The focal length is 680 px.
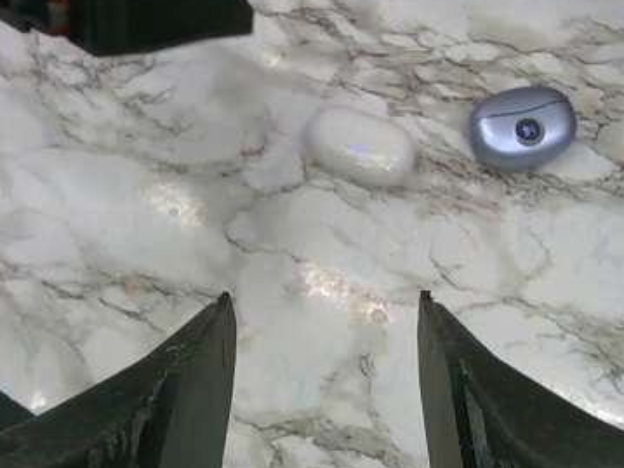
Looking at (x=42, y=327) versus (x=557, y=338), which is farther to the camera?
(x=42, y=327)

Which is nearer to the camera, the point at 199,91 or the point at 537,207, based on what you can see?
the point at 537,207

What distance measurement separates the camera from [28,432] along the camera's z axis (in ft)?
0.280

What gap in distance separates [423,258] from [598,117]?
0.140 metres

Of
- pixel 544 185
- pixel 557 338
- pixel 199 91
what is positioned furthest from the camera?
pixel 199 91

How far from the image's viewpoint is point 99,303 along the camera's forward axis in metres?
0.425

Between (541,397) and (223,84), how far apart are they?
39.5 cm

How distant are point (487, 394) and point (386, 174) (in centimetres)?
33.3

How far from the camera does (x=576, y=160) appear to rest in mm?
403

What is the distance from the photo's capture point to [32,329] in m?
0.427

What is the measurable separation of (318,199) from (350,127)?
5.0cm

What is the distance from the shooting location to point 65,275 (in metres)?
0.434

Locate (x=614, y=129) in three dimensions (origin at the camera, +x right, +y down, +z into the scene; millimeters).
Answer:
(185, -64, 405)

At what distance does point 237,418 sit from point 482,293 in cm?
15.7

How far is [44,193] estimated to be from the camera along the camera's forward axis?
45.3 centimetres

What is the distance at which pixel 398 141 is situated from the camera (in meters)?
0.418

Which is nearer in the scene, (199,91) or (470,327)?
(470,327)

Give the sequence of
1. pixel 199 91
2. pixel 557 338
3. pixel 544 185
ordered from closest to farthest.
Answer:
1. pixel 557 338
2. pixel 544 185
3. pixel 199 91

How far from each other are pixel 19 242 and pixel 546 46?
1.180ft

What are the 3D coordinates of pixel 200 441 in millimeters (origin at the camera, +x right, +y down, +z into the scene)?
(-19, 35, 118)

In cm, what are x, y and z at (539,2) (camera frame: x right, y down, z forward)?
(15.0, -15.2, 43.8)

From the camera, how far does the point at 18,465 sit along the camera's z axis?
0.227 feet

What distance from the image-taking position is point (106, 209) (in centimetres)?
44.3
